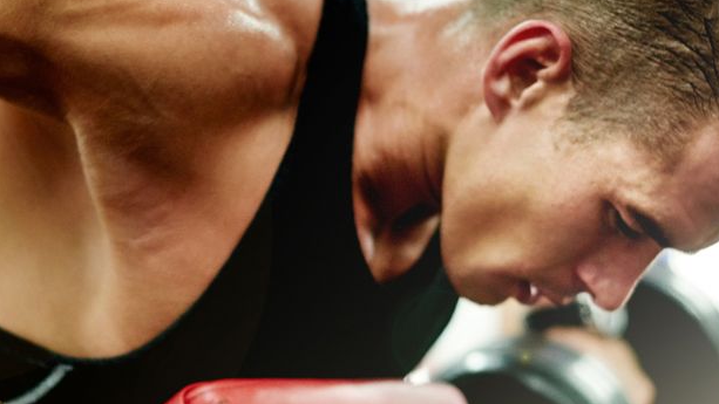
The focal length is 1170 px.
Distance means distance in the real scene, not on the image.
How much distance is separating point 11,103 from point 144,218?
0.51 ft

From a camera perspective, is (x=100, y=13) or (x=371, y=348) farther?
(x=371, y=348)

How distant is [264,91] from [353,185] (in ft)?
0.46

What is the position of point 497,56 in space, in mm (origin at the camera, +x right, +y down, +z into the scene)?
(126, -133, 1091)

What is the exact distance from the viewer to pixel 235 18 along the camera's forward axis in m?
0.97

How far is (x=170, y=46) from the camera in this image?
0.91 m

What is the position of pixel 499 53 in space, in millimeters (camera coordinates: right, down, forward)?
(127, -136, 1091)

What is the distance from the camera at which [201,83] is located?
0.94 meters

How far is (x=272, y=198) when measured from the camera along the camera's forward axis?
102cm

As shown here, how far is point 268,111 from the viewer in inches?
40.6

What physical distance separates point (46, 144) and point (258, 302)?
0.77ft

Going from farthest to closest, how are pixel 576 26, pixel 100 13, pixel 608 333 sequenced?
pixel 608 333 > pixel 576 26 > pixel 100 13

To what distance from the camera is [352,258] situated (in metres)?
1.09

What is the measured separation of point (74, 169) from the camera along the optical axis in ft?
3.31

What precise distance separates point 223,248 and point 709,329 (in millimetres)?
849

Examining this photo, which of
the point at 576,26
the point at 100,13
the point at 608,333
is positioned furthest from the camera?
the point at 608,333

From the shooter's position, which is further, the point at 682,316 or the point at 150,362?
the point at 682,316

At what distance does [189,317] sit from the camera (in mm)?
998

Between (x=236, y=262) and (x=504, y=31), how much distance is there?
34cm

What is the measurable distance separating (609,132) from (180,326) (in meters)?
0.42

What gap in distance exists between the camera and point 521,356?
141cm

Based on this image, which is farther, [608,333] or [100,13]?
[608,333]

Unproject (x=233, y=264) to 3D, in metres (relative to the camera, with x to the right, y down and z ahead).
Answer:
(-0.11, 0.05, 1.01)
